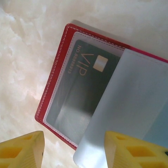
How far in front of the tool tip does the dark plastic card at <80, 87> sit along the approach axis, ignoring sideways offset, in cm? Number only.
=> 3.3
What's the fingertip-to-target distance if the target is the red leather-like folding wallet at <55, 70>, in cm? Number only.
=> 6.4
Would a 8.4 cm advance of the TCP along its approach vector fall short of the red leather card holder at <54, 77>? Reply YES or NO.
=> NO.
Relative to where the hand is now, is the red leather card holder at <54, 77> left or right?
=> left
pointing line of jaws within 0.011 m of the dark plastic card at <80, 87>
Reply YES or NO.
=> NO.
